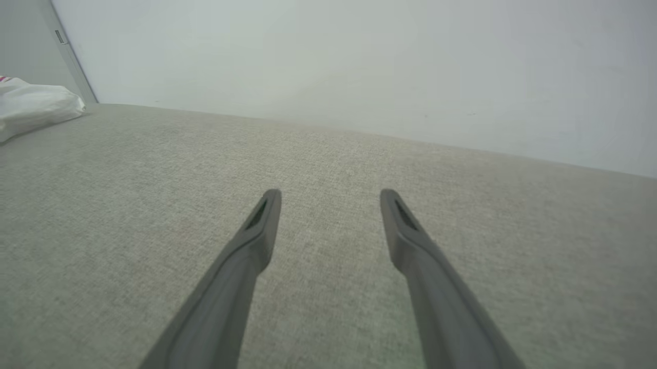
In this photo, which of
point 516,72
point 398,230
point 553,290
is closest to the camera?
point 398,230

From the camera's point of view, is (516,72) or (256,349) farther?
(516,72)

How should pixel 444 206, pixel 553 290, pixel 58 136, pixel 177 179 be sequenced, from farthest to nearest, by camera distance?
pixel 58 136 > pixel 177 179 > pixel 444 206 > pixel 553 290

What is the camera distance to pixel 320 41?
44.0cm

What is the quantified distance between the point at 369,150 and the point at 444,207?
0.099m

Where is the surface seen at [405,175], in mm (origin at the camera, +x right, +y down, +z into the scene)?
(62, -5, 200)

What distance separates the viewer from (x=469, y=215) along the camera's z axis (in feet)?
0.519

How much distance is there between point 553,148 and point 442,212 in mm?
381

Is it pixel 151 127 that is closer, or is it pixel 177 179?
pixel 177 179

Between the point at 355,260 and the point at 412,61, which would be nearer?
the point at 355,260

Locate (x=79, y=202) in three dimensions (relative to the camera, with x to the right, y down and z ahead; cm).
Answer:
(-17.3, 1.4, 16.9)

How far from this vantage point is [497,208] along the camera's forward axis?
0.539ft

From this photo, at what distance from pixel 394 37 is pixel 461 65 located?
0.370ft

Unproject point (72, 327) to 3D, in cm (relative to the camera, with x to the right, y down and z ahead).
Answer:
(-10.8, 6.2, 9.9)

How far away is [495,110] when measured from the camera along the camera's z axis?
1.300ft

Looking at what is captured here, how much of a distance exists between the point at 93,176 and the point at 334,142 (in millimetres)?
211

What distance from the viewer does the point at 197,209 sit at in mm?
162

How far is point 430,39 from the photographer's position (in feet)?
1.246

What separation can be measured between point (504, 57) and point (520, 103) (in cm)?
7.6

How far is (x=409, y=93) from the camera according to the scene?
1.413ft

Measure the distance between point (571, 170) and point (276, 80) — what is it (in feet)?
1.564

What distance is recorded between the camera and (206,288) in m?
0.066

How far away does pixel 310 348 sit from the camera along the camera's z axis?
0.094 m
